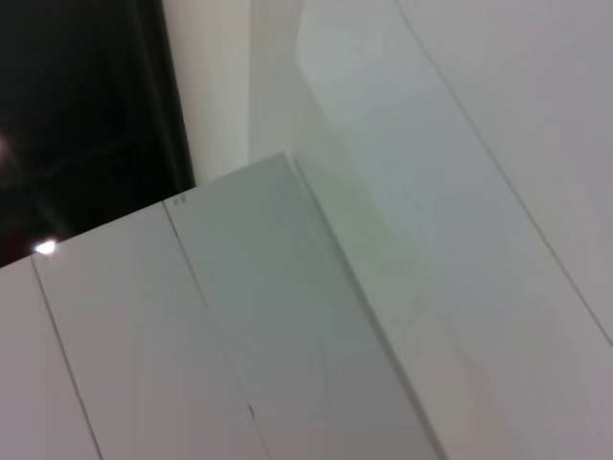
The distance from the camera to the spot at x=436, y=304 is three feet.
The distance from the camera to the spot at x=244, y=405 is five feet.
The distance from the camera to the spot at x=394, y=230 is four feet.
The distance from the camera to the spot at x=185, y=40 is eight feet.
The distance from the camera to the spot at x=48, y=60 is eleven feet.
